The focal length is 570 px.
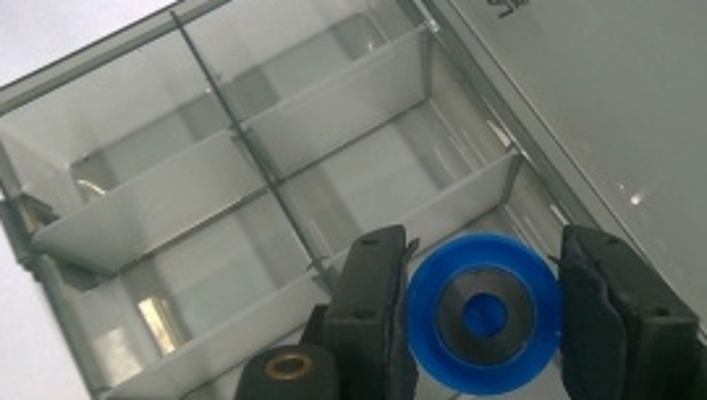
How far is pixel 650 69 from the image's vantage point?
0.200 meters

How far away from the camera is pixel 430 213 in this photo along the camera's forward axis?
0.161 metres

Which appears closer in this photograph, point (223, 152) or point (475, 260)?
point (475, 260)

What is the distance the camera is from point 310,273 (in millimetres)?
152

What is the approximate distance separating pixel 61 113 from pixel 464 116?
13.2 centimetres

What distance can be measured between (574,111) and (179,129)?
0.144 metres

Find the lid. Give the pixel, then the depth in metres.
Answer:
[689,129], 0.190 metres

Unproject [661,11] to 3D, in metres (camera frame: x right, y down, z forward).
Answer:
(0.118, -0.073, 0.208)

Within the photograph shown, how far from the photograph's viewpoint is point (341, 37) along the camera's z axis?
22.5 cm

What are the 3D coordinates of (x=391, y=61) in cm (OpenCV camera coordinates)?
(1.2, -4.2, 17.7)

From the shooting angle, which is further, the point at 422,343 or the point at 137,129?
the point at 137,129

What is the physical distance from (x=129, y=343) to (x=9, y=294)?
4.7 cm

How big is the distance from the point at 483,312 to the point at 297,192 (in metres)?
0.125

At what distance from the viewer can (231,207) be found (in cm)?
20.7

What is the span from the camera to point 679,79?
0.197 m

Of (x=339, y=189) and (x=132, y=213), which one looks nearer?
(x=132, y=213)

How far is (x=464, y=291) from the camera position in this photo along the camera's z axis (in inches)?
3.52

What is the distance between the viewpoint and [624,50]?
0.204 m
